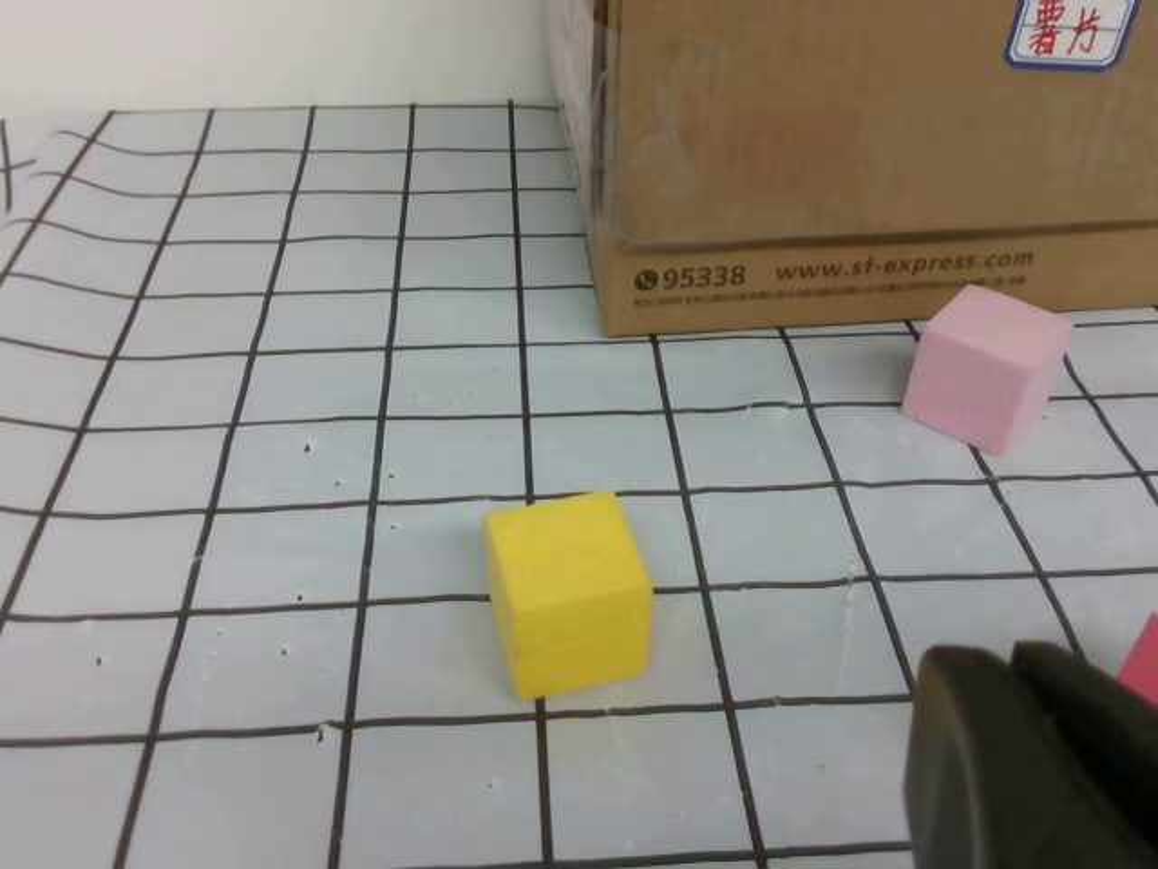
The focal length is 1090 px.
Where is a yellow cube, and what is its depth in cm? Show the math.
Location: (565, 592)
Edges: (553, 500), (590, 686)
Apparent size = sqrt((590 - 553)^2 + (686 - 500)^2) = 190 px
Real size: about 4.9 cm
Depth = focal length * real size / apparent size = 1090 * 4.9 / 190 = 28.1 cm
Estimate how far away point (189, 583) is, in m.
0.31
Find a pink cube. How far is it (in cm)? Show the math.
Location: (983, 368)
Edges: (959, 438), (1011, 297)
Apparent size = sqrt((1011 - 959)^2 + (438 - 297)^2) = 150 px
Real size: about 4.9 cm
Depth = focal length * real size / apparent size = 1090 * 4.9 / 150 = 35.6 cm
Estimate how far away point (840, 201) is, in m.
0.37
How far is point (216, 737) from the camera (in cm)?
27.2
